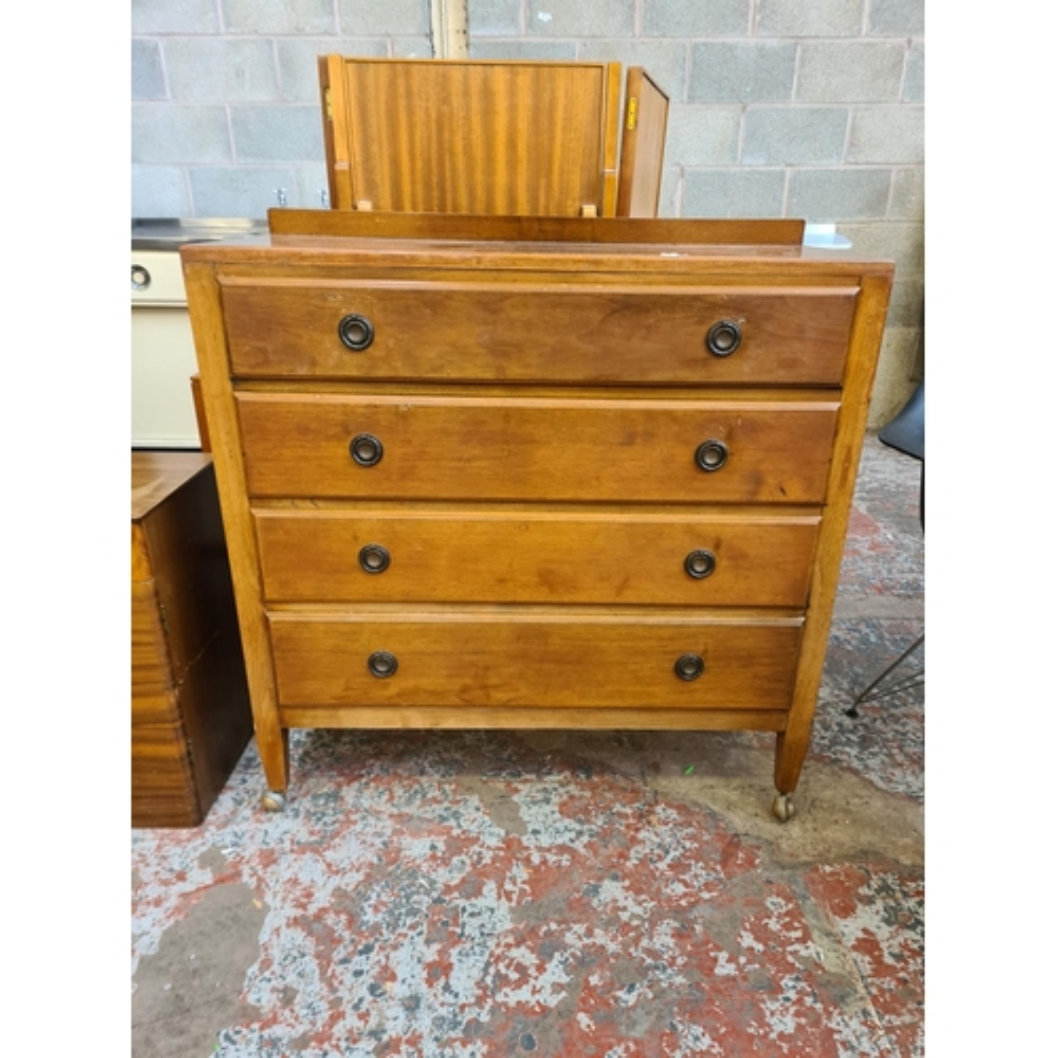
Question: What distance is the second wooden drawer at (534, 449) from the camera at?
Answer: 147cm

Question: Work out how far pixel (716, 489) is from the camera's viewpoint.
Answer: 150cm

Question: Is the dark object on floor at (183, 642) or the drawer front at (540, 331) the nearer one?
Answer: the drawer front

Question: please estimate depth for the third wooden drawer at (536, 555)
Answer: 154cm

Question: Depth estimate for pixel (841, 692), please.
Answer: 211cm

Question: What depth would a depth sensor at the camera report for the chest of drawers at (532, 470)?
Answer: 148cm

